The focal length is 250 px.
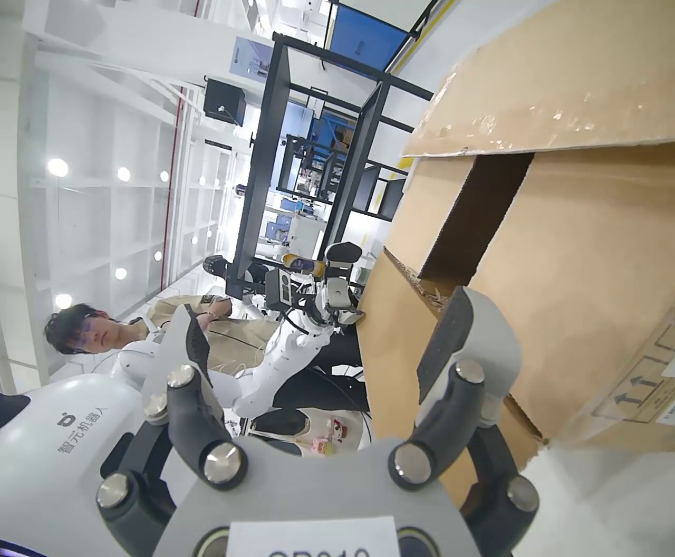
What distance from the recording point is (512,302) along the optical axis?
153 millimetres

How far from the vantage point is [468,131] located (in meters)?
0.19

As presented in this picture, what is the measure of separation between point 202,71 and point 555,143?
4974 mm

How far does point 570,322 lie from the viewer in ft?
0.38

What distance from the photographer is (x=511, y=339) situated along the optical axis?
0.249 feet

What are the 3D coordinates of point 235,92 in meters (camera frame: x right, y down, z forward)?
(-1.384, -2.915, 3.753)

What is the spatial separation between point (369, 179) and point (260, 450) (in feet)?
6.75

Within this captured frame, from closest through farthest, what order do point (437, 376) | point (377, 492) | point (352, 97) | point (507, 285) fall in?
point (377, 492)
point (437, 376)
point (507, 285)
point (352, 97)

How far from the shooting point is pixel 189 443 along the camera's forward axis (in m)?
0.06

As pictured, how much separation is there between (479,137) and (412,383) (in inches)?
8.02

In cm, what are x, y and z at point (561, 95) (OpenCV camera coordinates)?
(12.3, -9.9, 11.8)

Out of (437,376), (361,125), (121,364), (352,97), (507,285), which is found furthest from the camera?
(352,97)

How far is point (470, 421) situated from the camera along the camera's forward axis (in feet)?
0.21

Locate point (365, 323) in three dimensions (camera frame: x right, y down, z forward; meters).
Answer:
(0.055, 0.061, 0.379)

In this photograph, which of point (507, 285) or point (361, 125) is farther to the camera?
point (361, 125)

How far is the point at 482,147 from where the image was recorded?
0.17 m

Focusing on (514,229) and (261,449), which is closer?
(261,449)

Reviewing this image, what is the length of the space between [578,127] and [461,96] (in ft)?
0.54

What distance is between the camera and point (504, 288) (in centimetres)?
16.1

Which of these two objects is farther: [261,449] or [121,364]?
[121,364]

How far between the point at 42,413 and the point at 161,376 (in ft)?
1.41

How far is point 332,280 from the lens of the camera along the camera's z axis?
0.44 meters

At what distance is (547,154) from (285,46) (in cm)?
87.2
